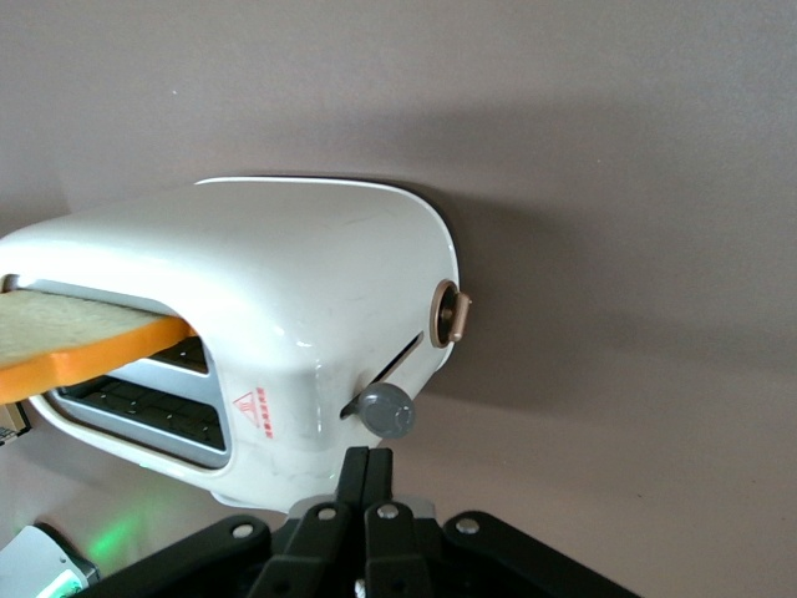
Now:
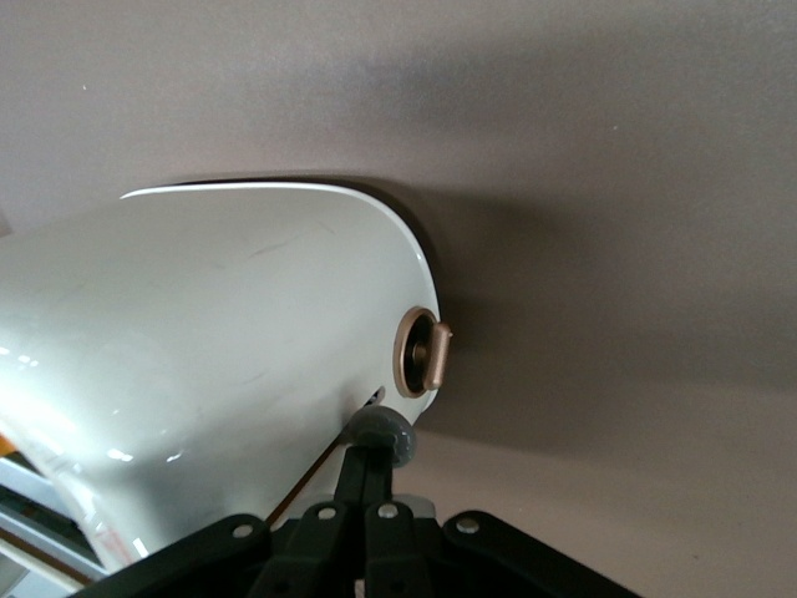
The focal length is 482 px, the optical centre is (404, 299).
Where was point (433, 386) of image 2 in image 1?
[455, 339]
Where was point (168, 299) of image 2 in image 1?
[299, 244]
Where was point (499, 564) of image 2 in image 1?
on the gripper
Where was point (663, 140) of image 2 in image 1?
[629, 172]
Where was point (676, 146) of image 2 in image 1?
[638, 176]
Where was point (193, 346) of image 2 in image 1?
[321, 274]
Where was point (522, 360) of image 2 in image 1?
[518, 332]
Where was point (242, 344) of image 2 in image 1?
[349, 277]
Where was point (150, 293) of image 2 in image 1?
[285, 239]
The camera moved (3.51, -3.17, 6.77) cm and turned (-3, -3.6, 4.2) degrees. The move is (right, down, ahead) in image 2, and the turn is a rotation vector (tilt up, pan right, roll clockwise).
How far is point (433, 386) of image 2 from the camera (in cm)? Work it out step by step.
In image 1: (455, 339)
Lens distortion: small
Corrected for the turn = (455, 339) rotated by (3, 3.6, -4.2) degrees = (488, 309)
Parallax in y = 309 - 386 = -77 px
Pixels from centre = 309 - 299 = 10 px
Depth = (focal length · move down - pixels from centre · move ahead) / parallax = (482 · (-3.17) - 10 · 6.77) / (-77) = (-1527.94 - 67.7) / (-77) = -1595.64 / (-77) = 20.7 cm
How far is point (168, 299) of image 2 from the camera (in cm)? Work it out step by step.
In image 1: (299, 244)
Lens distortion: small
Corrected for the turn = (299, 244) rotated by (3, 3.6, -4.2) degrees = (325, 226)
Parallax in x = 325 - 168 = 157 px
Pixels from centre = 325 - 404 = -79 px
Depth = (focal length · move right - pixels from centre · move ahead) / parallax = (482 · 3.51 - (-79) · 6.77) / 157 = (1691.82 - (-534.83)) / 157 = 2226.65 / 157 = 14.2 cm
